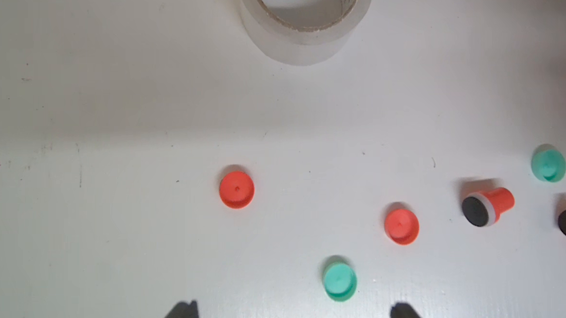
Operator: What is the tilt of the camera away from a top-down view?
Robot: about 4 deg
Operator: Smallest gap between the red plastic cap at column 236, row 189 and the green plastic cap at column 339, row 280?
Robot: about 0.08 m
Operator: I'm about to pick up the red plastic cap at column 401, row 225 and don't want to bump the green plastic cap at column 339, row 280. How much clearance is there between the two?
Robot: about 0.04 m
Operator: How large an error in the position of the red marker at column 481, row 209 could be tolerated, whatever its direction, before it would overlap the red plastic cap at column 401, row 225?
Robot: about 0.04 m
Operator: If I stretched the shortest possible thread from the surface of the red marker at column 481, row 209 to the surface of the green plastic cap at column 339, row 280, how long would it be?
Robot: about 0.10 m
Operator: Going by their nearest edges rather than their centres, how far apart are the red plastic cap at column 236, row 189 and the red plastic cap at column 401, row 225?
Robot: about 0.11 m
